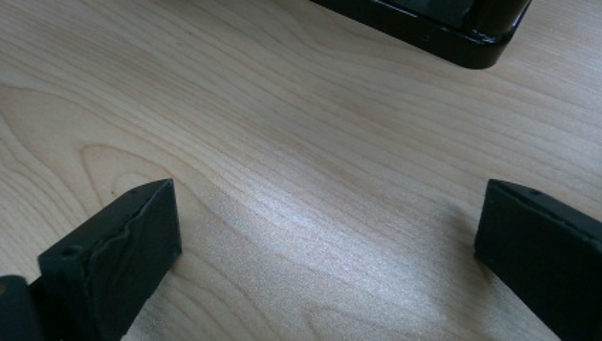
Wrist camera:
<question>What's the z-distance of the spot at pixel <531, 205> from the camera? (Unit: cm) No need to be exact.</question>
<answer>7</answer>
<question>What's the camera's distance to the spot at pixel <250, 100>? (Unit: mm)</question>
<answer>122</answer>
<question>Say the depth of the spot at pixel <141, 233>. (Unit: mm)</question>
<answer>65</answer>
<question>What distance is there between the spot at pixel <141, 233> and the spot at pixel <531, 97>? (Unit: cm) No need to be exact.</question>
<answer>14</answer>
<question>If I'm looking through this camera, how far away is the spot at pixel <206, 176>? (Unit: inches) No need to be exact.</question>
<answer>4</answer>
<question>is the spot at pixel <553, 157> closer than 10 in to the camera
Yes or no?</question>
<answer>Yes.</answer>
